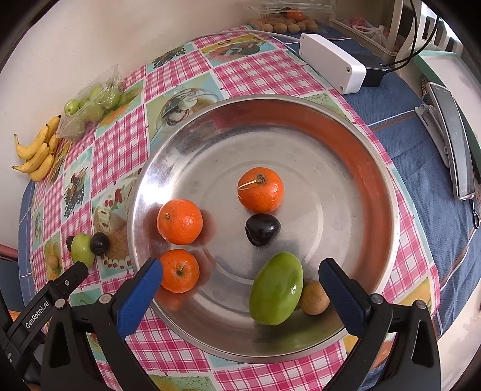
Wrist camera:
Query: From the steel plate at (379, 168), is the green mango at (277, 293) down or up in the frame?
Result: Down.
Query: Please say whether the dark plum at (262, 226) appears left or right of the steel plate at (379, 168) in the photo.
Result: Left.
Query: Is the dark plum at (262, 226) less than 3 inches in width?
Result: Yes.
